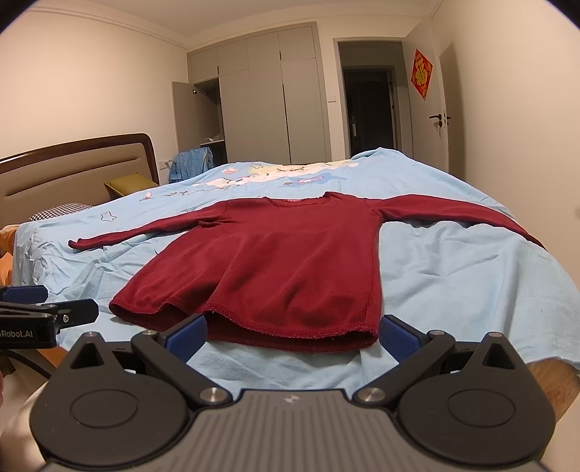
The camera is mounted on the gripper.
If I'm looking through this camera, how far away is the spot at pixel (249, 80)? Use m. Use a full sentence. The spot at pixel (249, 80) lies at roughly 2.83 m from the camera.
The spot at pixel (90, 264) — depth? Use m. Use a full sentence. From the lens, the spot at pixel (90, 264) is about 0.41 m away.
Could you estimate how far the spot at pixel (251, 331) is from the camera? Use m. Use a full sentence. The scene depth at the spot at pixel (251, 331) is 0.28 m.
